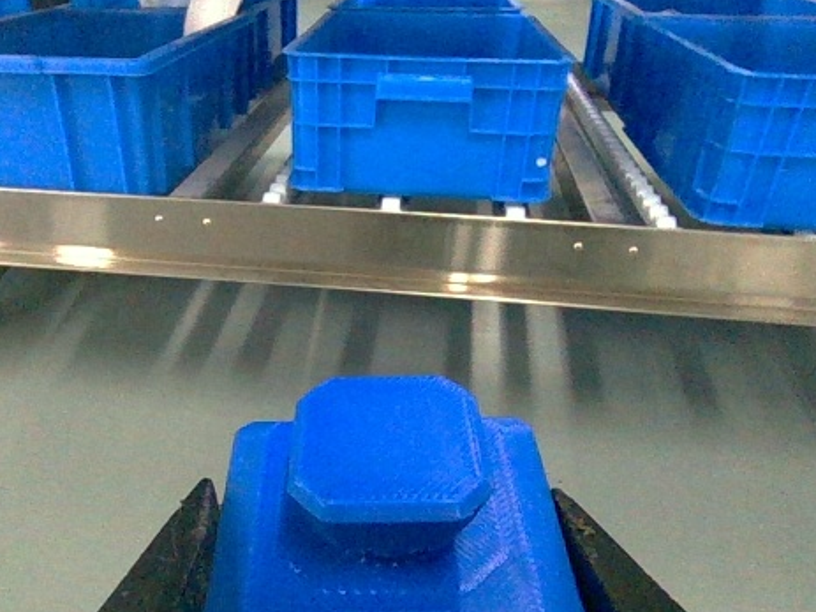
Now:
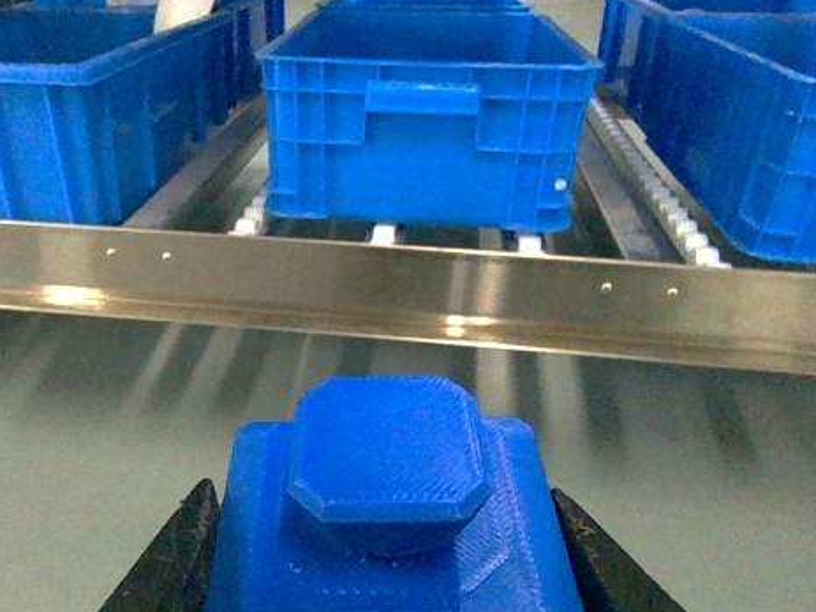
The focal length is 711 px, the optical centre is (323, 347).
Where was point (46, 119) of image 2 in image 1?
[108, 105]
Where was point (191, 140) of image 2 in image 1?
[219, 126]
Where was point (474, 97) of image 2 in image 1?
[468, 87]
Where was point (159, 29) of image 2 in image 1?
[193, 28]
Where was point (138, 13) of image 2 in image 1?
[170, 14]
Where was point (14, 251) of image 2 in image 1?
[76, 218]
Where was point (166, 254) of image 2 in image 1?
[206, 220]
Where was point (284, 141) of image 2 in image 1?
[306, 125]
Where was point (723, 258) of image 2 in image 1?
[680, 224]
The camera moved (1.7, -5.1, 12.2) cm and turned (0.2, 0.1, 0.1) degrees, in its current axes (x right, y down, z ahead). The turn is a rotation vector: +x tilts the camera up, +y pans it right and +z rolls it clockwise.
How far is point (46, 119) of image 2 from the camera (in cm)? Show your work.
In image 1: (108, 105)
Lens distortion: small
Without the rotation = (108, 105) rotated by (-0.2, -0.1, -0.1) degrees = (106, 108)
Shift in x = 106 − 46 = 60 px
Pixels from centre = 106 − 323 = -217 px
Depth = (focal length × move right − pixels from centre × move ahead) / shift = (711 × 1.7 − (-217) × 12.2) / 60 = (1208.7 − (-2647.4)) / 60 = 3856.1 / 60 = 64.3 cm
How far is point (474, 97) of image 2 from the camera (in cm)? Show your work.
In image 1: (468, 87)
Lens distortion: small
Without the rotation = (468, 87) rotated by (-0.2, -0.1, -0.1) degrees = (466, 90)
Shift in x = 466 − 474 = -8 px, too small to triangulate
Depth by eye ≈ 62.9 cm
